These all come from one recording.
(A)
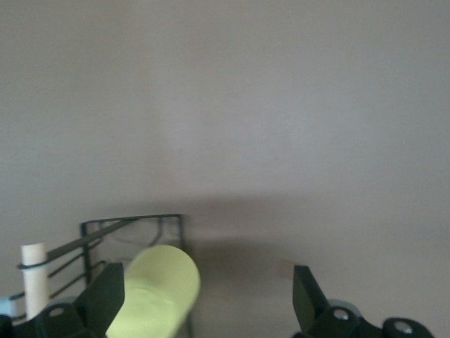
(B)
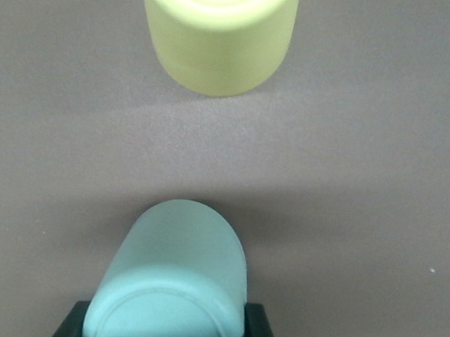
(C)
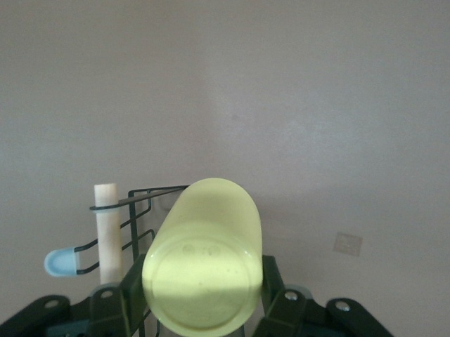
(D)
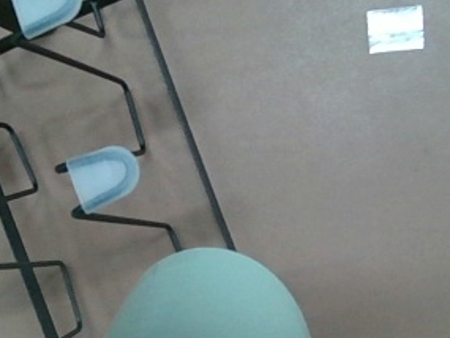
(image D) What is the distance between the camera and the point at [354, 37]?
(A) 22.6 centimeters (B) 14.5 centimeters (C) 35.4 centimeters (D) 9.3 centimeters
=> (C)
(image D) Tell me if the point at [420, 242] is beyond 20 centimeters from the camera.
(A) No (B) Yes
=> (B)
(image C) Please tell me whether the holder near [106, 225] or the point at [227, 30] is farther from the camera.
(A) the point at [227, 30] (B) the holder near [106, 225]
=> (A)
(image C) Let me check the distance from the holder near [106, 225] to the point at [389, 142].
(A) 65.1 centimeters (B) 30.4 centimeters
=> (B)
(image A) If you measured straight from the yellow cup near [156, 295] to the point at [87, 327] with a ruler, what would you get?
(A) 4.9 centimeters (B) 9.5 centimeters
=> (B)
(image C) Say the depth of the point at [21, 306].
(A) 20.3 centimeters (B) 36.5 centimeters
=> (B)
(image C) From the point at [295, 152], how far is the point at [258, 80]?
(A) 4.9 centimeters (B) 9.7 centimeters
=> (B)
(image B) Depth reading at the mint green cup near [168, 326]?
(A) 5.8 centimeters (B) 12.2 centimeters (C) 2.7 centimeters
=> (B)
